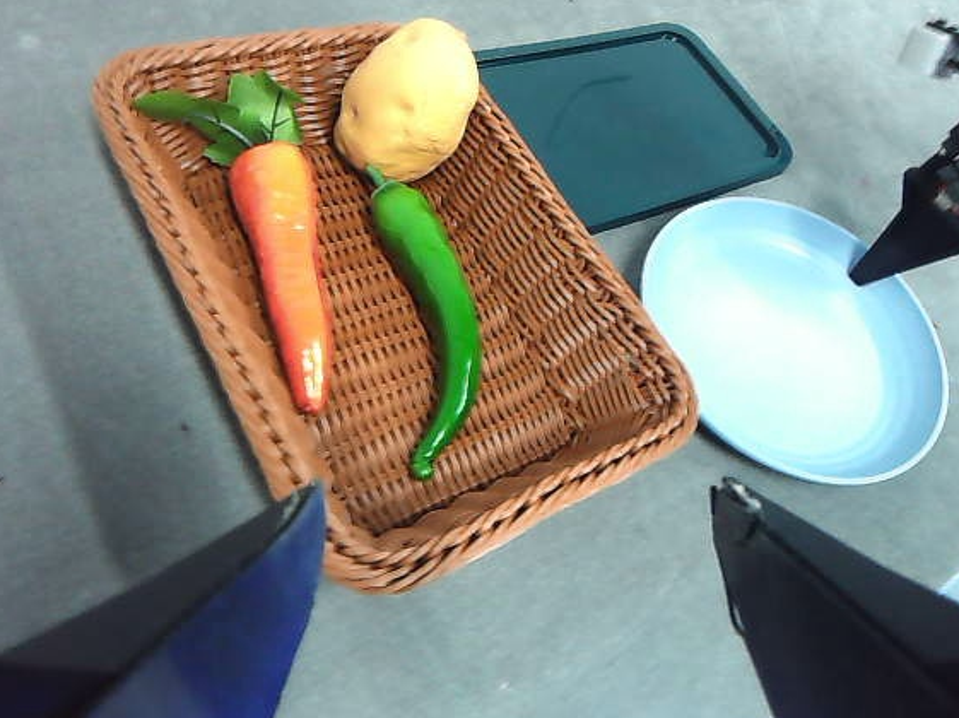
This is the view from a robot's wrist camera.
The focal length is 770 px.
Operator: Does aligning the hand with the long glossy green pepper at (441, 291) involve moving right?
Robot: no
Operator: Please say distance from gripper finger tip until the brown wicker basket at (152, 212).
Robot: About 27.6 centimetres.
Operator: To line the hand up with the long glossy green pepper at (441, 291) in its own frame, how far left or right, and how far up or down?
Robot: 4.1 centimetres to the left / 3.7 centimetres down.
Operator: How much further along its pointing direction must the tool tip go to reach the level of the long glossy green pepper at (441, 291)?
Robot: Roughly 26.6 centimetres.
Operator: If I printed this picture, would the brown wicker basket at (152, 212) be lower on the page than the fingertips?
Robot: No.
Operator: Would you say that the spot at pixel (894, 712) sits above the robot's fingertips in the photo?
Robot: No.
